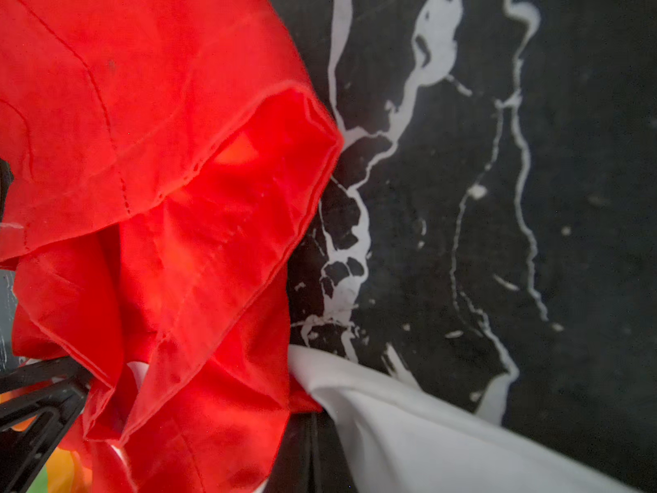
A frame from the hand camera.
**Question:** Ranking the point at (111, 44) and the point at (130, 294) by distance from the camera, which comes out farther?
**Answer:** The point at (130, 294)

**Question:** Now find how far the point at (111, 44) is from the point at (357, 310).
**Answer:** About 11.9 cm

**Question:** depth of the point at (47, 48)
**Answer:** About 10.0 cm

